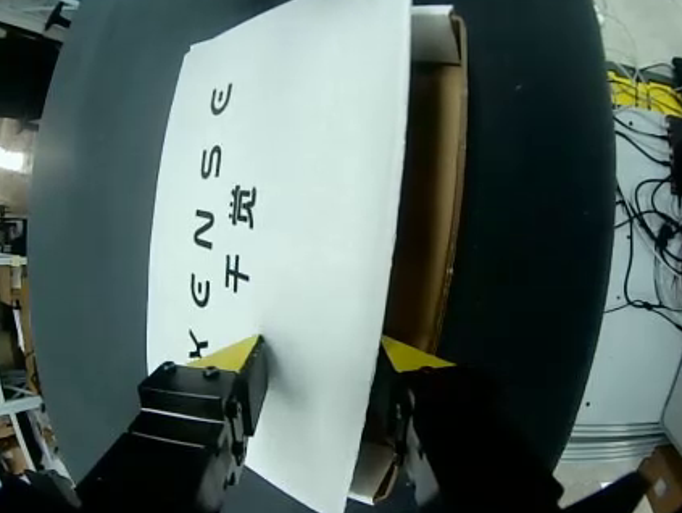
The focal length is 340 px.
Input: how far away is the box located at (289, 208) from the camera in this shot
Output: 114mm
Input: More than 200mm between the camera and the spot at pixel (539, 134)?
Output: no
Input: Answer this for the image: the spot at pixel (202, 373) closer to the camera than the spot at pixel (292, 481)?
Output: yes
